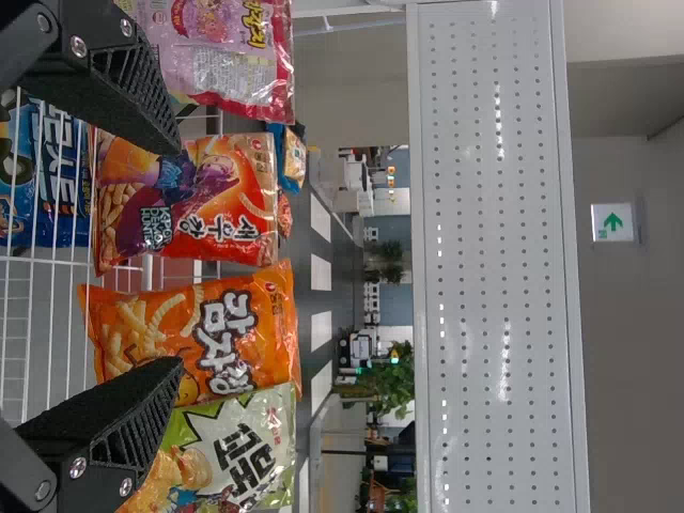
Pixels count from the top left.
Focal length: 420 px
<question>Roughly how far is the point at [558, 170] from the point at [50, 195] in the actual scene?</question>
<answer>distance from the point at [558, 170] to the point at [50, 195] is roughly 0.575 metres</answer>
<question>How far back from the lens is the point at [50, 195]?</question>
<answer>The camera sees the point at [50, 195] at a depth of 0.458 metres.</answer>
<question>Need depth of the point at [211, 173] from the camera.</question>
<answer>From the look of it, the point at [211, 173] is 0.468 metres from the camera.</answer>
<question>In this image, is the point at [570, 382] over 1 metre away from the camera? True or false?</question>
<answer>false</answer>
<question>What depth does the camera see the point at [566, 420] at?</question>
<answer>The camera sees the point at [566, 420] at a depth of 0.461 metres.</answer>
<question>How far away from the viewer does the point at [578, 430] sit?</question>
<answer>The point at [578, 430] sits 0.458 metres from the camera.</answer>
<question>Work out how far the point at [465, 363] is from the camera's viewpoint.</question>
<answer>Along the camera's viewing axis, the point at [465, 363] is 0.476 metres out.</answer>
